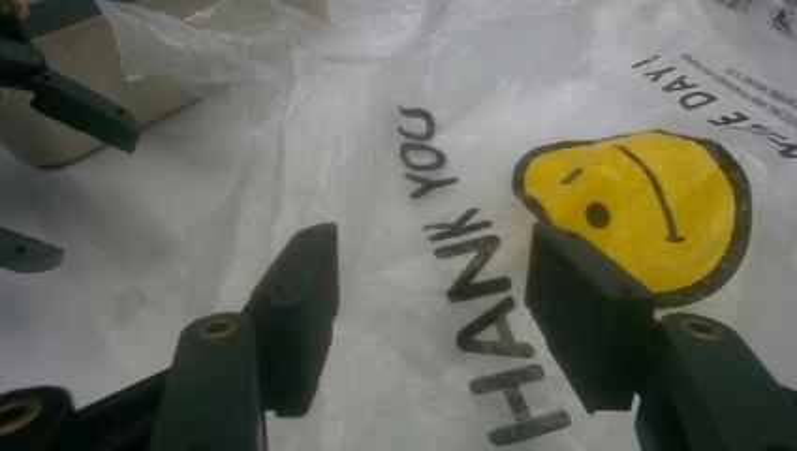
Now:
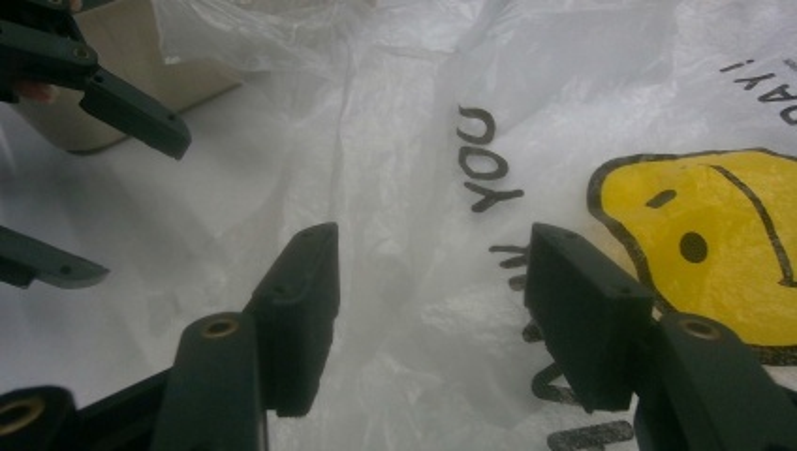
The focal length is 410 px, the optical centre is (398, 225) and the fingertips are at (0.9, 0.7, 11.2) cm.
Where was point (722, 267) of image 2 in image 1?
[622, 231]
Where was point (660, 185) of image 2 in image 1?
[574, 165]
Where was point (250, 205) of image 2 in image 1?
[210, 205]
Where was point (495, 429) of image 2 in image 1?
[425, 379]
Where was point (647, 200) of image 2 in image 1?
[562, 178]
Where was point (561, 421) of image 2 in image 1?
[482, 369]
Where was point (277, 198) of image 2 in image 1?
[235, 197]
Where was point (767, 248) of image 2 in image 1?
[658, 212]
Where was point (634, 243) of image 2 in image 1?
[545, 213]
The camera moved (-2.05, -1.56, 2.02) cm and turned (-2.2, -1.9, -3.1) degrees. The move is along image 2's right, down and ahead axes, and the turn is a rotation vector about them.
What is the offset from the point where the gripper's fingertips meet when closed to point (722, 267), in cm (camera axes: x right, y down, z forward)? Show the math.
Match in image 1: (622, 231)
Lens distortion: small
With the camera's turn undone = (622, 231) rotated by (2.2, 1.9, 3.1) degrees = (640, 228)
Parallax in x = 640 - 722 = -82 px
Pixels from centre = 640 - 398 = 242 px
Depth = (focal length · move right - pixels from centre · move ahead) / parallax = (410 · (-2.05) - 242 · 2.02) / (-82) = (-840.5 - 488.84) / (-82) = -1329.34 / (-82) = 16.2 cm
Right of the camera ≈ 13.0 cm
Down from the camera ≈ 1.7 cm
From the fingertips = (right, down, depth) - fingertips = (13.0, 1.7, 16.2) - (0.9, 0.7, 11.2) = (12.1, 1.0, 5.0) cm
Would the fingertips close on that exact spot? no
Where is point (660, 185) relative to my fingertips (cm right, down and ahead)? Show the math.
Match in image 1: (574, 165)
Lens distortion: small
With the camera's turn undone = (574, 165) rotated by (2.2, 1.9, 3.1) degrees = (595, 158)
Parallax in x = 595 - 660 = -65 px
Pixels from centre = 595 - 398 = 197 px
Depth = (focal length · move right - pixels from centre · move ahead) / parallax = (410 · (-2.05) - 197 · 2.02) / (-65) = (-840.5 - 397.94) / (-65) = -1238.44 / (-65) = 19.1 cm
Right of the camera = (x - centre x) · depth / focal length = (660 - 398) · 19.1 / 410 = 12.2 cm
Down from the camera = (y - centre y) · depth / focal length = (185 - 225) · 19.1 / 410 = -1.9 cm
From the fingertips = (right, down, depth) - fingertips = (12.2, -1.9, 19.1) - (0.9, 0.7, 11.2) = (11.3, -2.6, 7.9) cm
Would the fingertips close on that exact spot? no
